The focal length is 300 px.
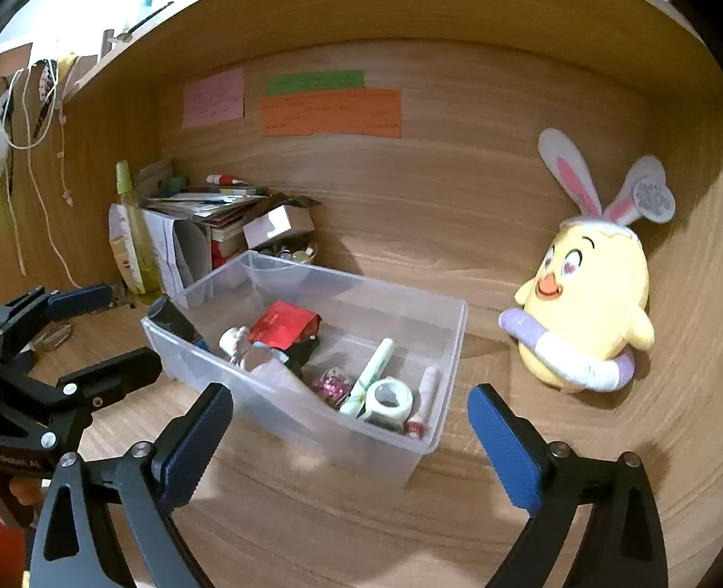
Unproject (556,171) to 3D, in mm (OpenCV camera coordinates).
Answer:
(222, -141, 261)

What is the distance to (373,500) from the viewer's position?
0.570 feet

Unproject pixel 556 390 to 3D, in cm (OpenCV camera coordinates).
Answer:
(21.5, 10.2, 26.1)

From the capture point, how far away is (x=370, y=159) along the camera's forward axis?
35.2cm

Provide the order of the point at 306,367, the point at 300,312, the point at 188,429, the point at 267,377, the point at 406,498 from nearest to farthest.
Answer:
the point at 188,429, the point at 406,498, the point at 267,377, the point at 306,367, the point at 300,312

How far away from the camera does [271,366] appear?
221mm

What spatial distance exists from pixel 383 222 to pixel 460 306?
173mm

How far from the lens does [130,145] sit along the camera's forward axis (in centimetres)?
36.9

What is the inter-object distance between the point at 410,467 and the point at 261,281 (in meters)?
0.275

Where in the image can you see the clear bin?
[442,372]

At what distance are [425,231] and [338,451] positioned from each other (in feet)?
0.940

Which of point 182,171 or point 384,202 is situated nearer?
point 384,202

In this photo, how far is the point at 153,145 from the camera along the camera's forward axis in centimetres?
41.8

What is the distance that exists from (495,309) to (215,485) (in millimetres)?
390

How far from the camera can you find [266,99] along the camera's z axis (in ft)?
1.135

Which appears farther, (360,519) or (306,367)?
(306,367)

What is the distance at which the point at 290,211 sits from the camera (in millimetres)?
361

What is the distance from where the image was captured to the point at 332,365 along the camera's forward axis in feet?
0.958
